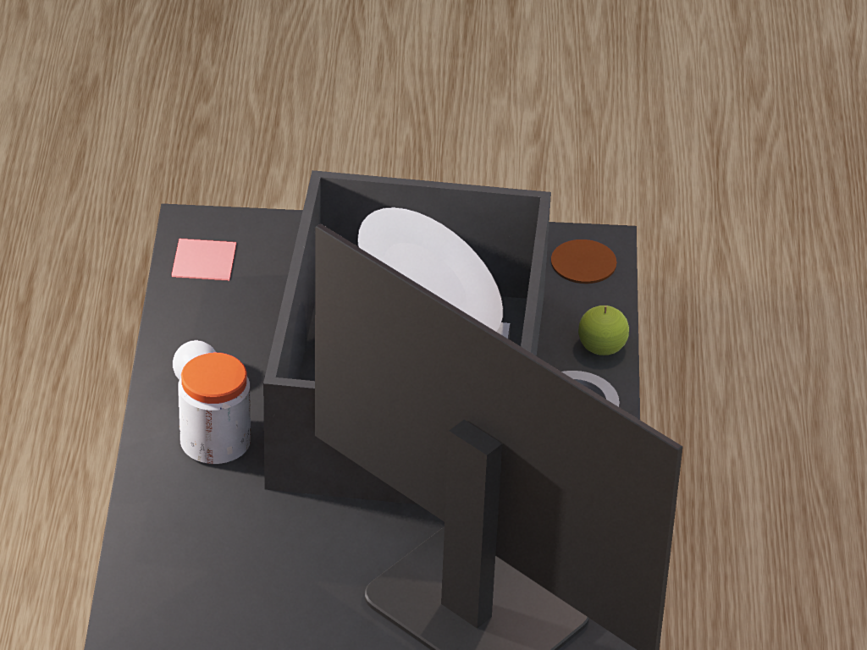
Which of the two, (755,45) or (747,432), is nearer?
(747,432)

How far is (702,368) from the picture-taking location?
490.5 centimetres

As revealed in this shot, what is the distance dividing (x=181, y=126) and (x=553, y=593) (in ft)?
7.483

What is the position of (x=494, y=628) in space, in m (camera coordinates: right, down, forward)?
(0.068, 0.342, 3.346)

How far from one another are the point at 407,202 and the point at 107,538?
590 millimetres

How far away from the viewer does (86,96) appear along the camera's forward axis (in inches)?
213.31

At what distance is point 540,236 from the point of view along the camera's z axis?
3.621 m

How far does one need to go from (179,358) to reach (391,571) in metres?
0.414

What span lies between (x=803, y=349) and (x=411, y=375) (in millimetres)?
1824

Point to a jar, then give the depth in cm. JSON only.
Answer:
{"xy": [214, 408], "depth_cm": 348.3}

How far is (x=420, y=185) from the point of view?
368.9 centimetres

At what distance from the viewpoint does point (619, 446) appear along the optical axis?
3.043 metres

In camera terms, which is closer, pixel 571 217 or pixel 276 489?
pixel 276 489

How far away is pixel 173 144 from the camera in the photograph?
5319 millimetres

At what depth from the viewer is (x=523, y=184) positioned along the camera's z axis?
17.263 feet

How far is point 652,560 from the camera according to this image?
309.9cm

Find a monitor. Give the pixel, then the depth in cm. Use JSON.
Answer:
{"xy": [490, 469], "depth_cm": 318.9}

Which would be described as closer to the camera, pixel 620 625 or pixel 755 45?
pixel 620 625

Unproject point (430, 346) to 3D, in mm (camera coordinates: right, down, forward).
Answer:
(-3, 23, 3189)
